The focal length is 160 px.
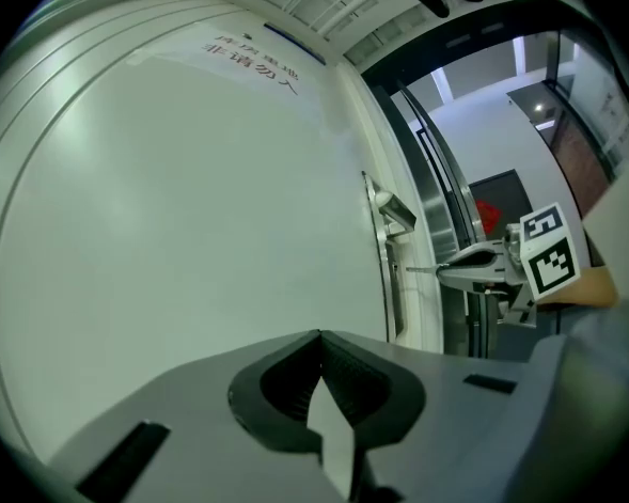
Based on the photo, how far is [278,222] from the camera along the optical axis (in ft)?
0.491

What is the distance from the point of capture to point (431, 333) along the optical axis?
282mm

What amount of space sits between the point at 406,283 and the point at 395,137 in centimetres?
47.7

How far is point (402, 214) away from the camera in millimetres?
203

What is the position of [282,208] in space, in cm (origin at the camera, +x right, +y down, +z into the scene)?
(-3.2, -4.3, 15.6)

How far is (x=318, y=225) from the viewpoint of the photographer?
184 mm

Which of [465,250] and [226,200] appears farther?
[465,250]

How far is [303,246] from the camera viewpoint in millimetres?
163

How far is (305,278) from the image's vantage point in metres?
0.156

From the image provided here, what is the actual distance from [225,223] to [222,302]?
2.34 inches

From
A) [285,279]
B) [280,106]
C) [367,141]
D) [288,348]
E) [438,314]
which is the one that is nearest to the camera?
[288,348]

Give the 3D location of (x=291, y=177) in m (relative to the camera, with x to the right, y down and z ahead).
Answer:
(-0.027, -0.084, 0.172)

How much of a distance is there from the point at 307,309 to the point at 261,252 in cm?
6.8

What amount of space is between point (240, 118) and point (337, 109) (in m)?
0.312

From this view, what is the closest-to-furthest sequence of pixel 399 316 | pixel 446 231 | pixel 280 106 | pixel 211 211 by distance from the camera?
pixel 211 211 < pixel 280 106 < pixel 399 316 < pixel 446 231

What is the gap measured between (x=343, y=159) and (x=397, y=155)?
9.63 inches

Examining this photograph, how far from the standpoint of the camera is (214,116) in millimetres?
120

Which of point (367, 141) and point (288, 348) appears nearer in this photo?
point (288, 348)

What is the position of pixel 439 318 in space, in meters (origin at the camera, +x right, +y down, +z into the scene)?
(0.290, 0.159, 0.302)

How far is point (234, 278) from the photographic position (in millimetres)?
112

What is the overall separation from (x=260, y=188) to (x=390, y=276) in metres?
0.235

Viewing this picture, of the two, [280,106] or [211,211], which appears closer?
[211,211]

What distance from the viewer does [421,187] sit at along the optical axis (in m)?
0.546
